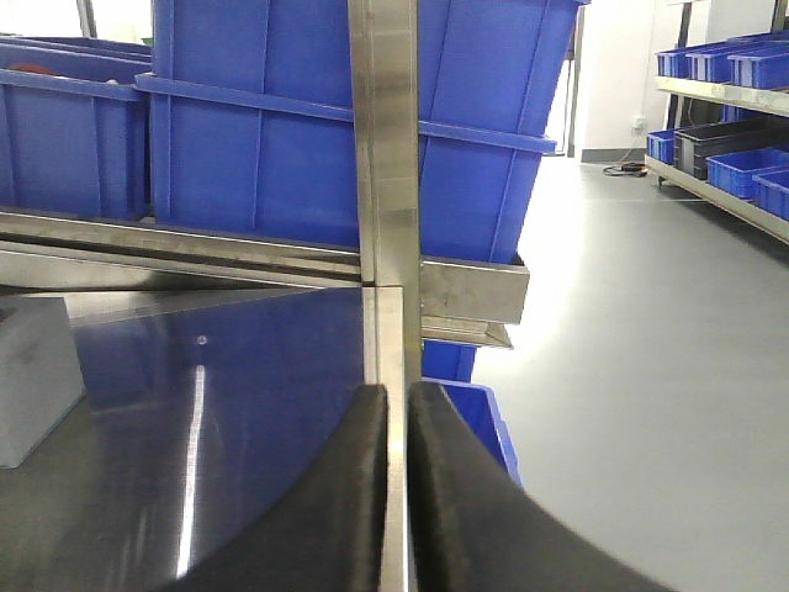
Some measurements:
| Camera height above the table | 0.243 meters. |
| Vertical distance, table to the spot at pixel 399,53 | 0.234 meters. |
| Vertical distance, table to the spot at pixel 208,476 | 0.000 meters. |
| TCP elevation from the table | 0.172 meters. |
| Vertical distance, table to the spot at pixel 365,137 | 0.158 meters. |
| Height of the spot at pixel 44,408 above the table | 0.017 meters. |
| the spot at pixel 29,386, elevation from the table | 0.038 meters. |
